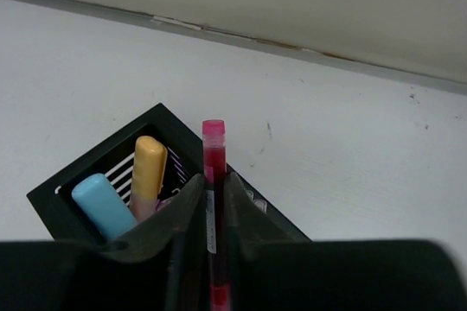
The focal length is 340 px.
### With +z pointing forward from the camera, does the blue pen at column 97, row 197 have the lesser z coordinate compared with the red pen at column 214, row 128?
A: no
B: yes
A

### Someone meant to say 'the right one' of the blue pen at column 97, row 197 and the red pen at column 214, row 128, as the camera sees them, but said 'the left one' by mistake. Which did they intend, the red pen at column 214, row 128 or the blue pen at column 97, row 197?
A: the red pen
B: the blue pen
A

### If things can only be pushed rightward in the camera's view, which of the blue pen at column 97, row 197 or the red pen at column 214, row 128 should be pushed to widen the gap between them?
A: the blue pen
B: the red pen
B

